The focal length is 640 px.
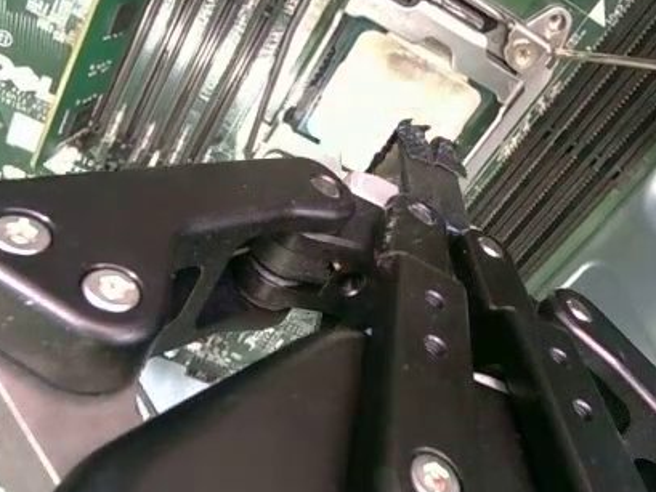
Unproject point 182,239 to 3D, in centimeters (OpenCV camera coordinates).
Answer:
(-1.9, -0.1, 8.5)

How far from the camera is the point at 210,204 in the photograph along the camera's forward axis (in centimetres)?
9.3

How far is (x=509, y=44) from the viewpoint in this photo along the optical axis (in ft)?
0.592

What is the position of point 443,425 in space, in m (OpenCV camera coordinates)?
(0.013, 0.020, 0.071)

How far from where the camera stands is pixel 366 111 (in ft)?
0.628

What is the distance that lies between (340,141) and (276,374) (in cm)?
13.1

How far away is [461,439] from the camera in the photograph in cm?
7.0

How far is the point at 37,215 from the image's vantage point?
75 mm

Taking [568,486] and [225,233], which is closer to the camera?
[568,486]

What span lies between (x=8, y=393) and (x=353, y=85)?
141 mm

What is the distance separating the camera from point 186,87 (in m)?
0.194

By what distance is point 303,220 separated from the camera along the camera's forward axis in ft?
0.342

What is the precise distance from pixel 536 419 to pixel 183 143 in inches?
6.05

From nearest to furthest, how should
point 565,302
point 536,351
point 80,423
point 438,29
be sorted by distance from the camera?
1. point 80,423
2. point 536,351
3. point 565,302
4. point 438,29

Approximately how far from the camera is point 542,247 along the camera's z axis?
9.00 inches

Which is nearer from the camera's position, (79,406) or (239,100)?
(79,406)

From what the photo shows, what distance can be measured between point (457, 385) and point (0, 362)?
5.1 cm

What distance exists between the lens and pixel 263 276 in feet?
0.352

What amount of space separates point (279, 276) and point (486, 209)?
129 mm

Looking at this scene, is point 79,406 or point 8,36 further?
point 8,36

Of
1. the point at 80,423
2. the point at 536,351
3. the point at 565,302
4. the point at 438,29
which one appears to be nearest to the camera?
the point at 80,423

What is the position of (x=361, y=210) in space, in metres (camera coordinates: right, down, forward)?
(0.007, -0.007, 0.123)
